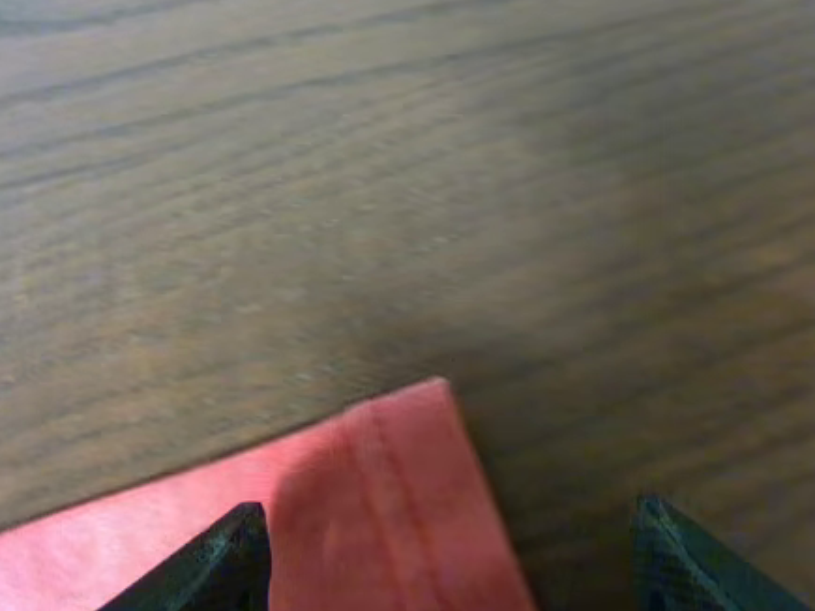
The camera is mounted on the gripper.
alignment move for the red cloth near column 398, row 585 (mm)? Left 7 mm, down 10 mm.
